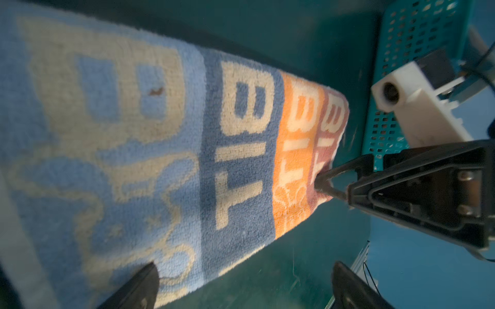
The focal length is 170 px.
How much more forward travel do the fingers need to be level with the teal basket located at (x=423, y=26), in millimetres? -> 243
Where do I need to move, side to side and up and down, to be pointing at the teal basket, in millimetres? -> right by 263, then up by 139
